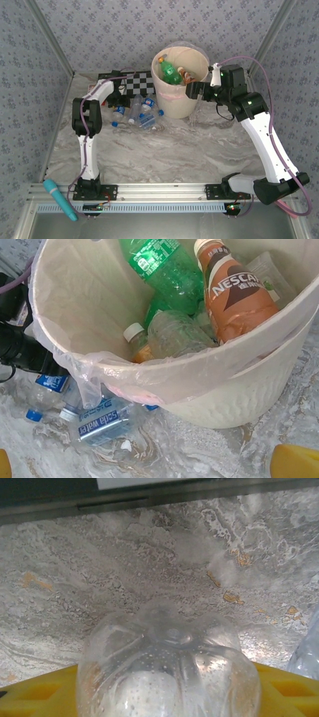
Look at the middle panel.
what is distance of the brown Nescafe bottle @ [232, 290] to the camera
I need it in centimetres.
23.6 centimetres or so.
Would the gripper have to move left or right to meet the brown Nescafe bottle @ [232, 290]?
I'm going with right.
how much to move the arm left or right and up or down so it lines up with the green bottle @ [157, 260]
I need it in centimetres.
2.2 centimetres right and 4.5 centimetres up in the end effector's frame.
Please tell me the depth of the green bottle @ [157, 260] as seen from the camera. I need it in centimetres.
It's about 29.7 centimetres away.
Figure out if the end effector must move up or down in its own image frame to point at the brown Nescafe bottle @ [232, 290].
Nudge it up.
